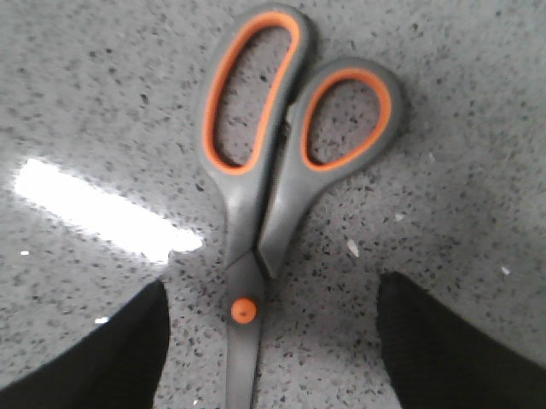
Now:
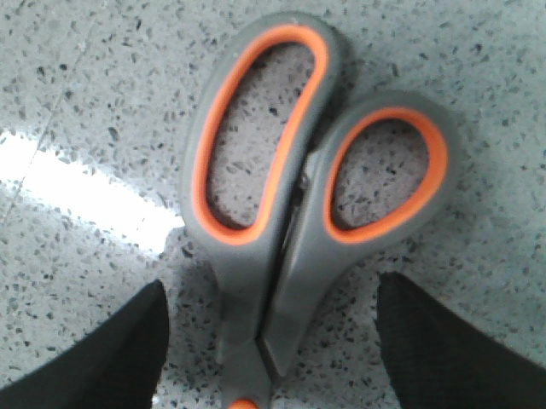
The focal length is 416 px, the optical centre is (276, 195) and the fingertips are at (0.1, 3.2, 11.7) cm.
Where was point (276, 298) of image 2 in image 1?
[267, 218]
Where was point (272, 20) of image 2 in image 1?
[259, 9]
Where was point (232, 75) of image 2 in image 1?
[231, 49]
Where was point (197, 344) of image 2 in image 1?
[208, 259]
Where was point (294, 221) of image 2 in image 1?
[279, 159]
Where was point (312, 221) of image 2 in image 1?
[293, 155]
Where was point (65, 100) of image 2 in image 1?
[109, 75]
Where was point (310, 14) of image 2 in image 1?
[288, 5]
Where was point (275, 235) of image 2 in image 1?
[265, 167]
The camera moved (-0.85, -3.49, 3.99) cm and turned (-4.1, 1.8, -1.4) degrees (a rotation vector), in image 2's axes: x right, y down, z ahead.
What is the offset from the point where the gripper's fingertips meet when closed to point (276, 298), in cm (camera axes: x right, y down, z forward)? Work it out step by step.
Same point in image 1: (267, 218)
Lens distortion: small
With the camera's turn undone = (267, 218) rotated by (4.1, -1.8, 1.4) degrees = (254, 188)
Parallax in y = 188 − 298 = -110 px
Pixels from centre = 188 − 195 = -7 px
Depth = (focal length × move down − pixels from centre × move ahead) / parallax = (416 × (-3.49) − (-7) × 3.99) / (-110) = (-1451.84 − (-27.93)) / (-110) = -1423.91 / (-110) = 12.9 cm
Right of the camera = (x − centre x) × depth / focal length = (276 − 276) × 12.9 / 416 = 0.0 cm
Down from the camera = (y − centre y) × depth / focal length = (298 − 195) × 12.9 / 416 = 3.2 cm
Offset = (right, down, depth) − fingertips = (0.0, 3.2, 12.9) − (0.1, 3.2, 11.7) = (-0.1, 0.0, 1.2) cm
If I closed now, would that point be between the fingertips? maybe
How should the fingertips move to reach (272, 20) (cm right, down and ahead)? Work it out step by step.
Same point in image 1: (259, 9)
Lens distortion: small
With the camera's turn undone = (259, 9) rotated by (4.1, -1.8, 1.4) degrees = (250, -29)
Parallax in y = -29 − 20 = -49 px
Pixels from centre = -29 − 195 = -224 px
Depth = (focal length × move down − pixels from centre × move ahead) / parallax = (416 × (-3.49) − (-224) × 3.99) / (-49) = (-1451.84 − (-893.76)) / (-49) = -558.08 / (-49) = 11.4 cm
Right of the camera = (x − centre x) × depth / focal length = (272 − 276) × 11.4 / 416 = -0.1 cm
Down from the camera = (y − centre y) × depth / focal length = (20 − 195) × 11.4 / 416 = -4.8 cm
Offset = (right, down, depth) − fingertips = (-0.1, -4.8, 11.4) − (0.1, 3.2, 11.7) = (-0.2, -8.0, -0.3) cm
If I closed now, would that point be between the fingertips? no
